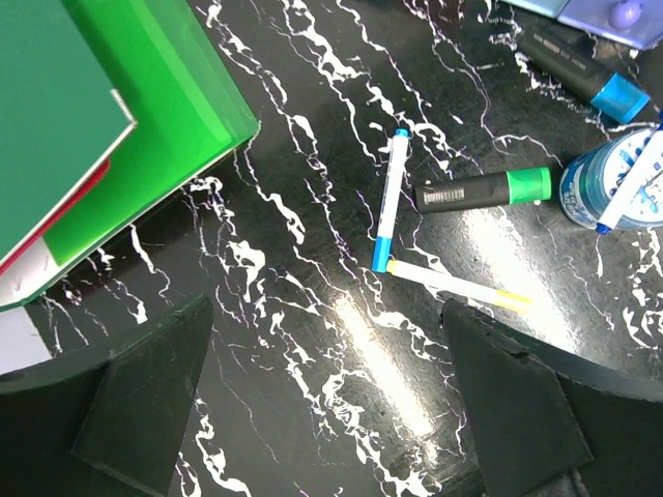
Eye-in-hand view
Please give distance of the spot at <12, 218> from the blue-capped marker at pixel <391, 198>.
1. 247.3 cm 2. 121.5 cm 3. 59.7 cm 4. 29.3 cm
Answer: 4. 29.3 cm
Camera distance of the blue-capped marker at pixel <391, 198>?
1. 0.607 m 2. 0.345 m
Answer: 2. 0.345 m
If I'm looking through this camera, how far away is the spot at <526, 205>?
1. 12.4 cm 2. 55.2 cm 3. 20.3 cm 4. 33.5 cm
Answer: 4. 33.5 cm
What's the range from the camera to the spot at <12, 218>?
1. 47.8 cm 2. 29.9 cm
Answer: 2. 29.9 cm
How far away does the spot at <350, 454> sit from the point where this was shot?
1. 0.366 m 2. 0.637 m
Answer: 1. 0.366 m
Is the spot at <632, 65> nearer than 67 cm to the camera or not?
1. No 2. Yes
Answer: 2. Yes
